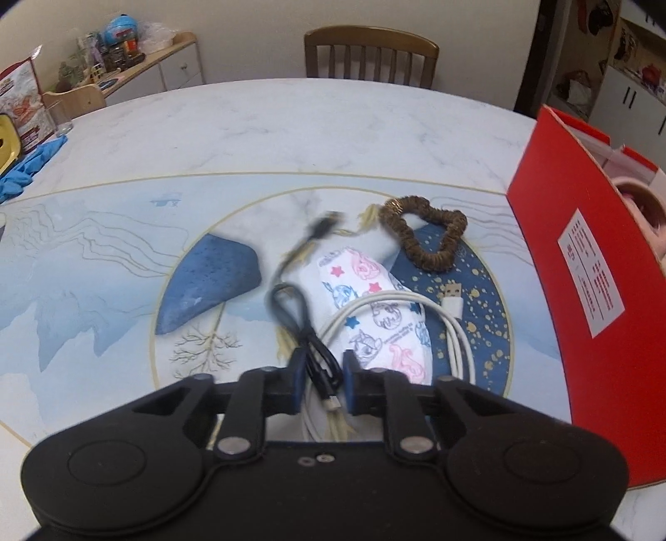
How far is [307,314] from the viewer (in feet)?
0.641

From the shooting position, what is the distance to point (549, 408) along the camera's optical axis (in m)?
0.155

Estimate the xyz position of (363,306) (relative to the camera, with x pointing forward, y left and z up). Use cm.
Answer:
(19.8, -2.1, -1.5)

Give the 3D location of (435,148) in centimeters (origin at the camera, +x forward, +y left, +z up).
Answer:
(32.3, -12.2, 15.8)

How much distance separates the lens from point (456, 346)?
18.0 cm

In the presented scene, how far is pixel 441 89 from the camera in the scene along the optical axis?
3.285 ft

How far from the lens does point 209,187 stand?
0.276 metres

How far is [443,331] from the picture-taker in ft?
0.628

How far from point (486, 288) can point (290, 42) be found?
1.149 metres

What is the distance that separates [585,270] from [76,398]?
1.179ft

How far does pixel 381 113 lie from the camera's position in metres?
0.374

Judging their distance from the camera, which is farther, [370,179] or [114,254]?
[370,179]

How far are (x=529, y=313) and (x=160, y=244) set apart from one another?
0.301m

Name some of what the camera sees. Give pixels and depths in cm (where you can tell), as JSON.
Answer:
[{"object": "patterned face mask", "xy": [375, 316], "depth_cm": 19.5}, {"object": "marble tabletop", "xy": [291, 125], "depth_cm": 34.7}, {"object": "thin black USB cable", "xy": [291, 308]}]

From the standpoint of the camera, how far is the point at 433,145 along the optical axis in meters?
0.329

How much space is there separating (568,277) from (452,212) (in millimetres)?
107

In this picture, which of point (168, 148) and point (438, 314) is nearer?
point (438, 314)

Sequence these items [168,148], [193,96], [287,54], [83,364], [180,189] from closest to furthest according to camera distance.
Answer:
[83,364] < [180,189] < [168,148] < [193,96] < [287,54]
